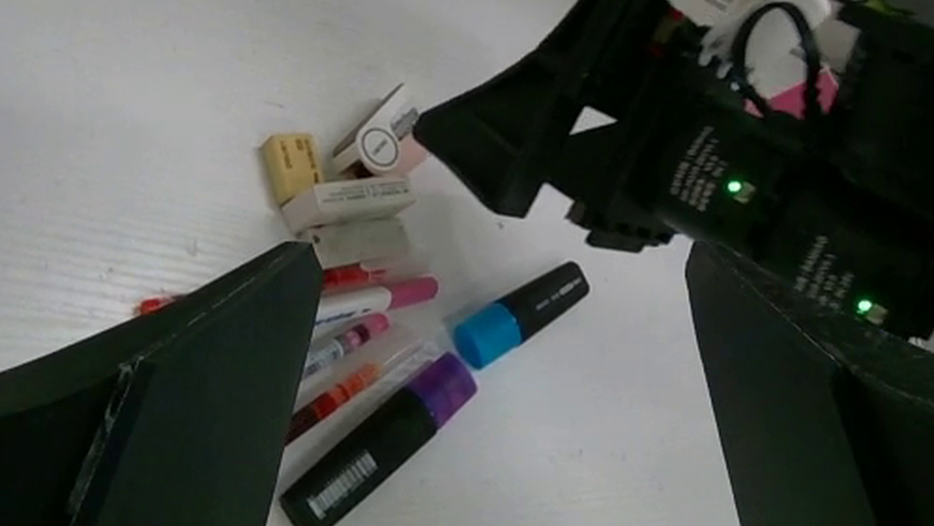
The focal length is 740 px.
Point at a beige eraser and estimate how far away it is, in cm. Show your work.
Location: (289, 154)
Edges: (285, 136), (301, 192)
Size in the image = √((301 − 285)² + (192 − 136)²) = 58 px
Actual size ≈ 2.8 cm
Depth = focal length × actual size ÷ size in the image = 740 × 2.8 ÷ 58 = 35.7 cm
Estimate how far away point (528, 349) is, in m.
0.42
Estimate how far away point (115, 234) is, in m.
0.29
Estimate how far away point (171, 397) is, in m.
0.09
